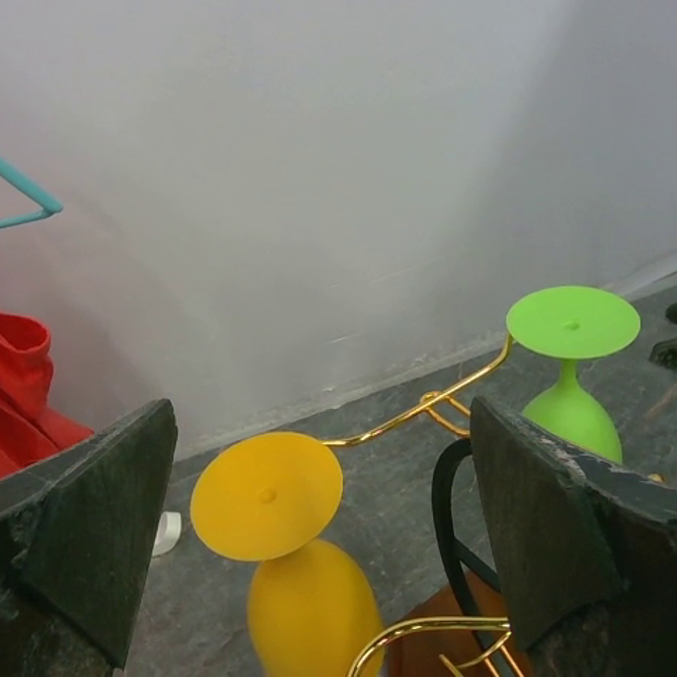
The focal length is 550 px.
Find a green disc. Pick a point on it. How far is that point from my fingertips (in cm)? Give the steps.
Where the fingertips would meet: pixel (320, 408), depth ≈ 14.9 cm
Green disc: pixel (566, 323), depth ≈ 33.8 cm
Ahead = object depth - fingertip depth = 33.8 - 14.9 = 18.9 cm
Right of the fingertips ≈ 14.9 cm
Down from the fingertips ≈ -2.8 cm
Straight-line distance = √(ahead² + right² + down²) = √(18.9² + 14.9² + (-2.8)²) = 24.2 cm
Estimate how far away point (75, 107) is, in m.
0.41
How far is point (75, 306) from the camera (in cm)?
49.9
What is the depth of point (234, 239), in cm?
50.8
